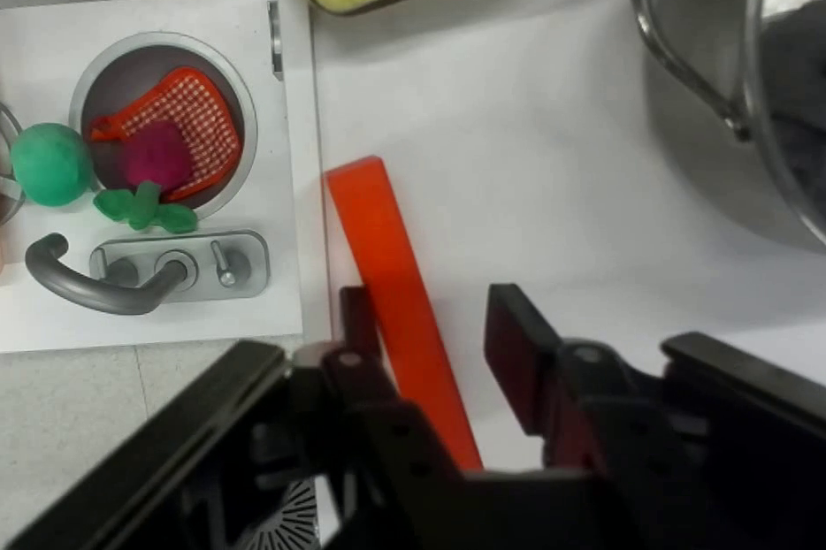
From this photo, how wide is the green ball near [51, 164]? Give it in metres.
0.060 metres
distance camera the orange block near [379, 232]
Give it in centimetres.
18.4 centimetres
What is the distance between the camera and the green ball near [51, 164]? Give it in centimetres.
51.3 centimetres
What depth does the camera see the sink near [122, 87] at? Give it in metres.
0.575 metres
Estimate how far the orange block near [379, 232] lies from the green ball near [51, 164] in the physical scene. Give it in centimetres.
40.7 centimetres
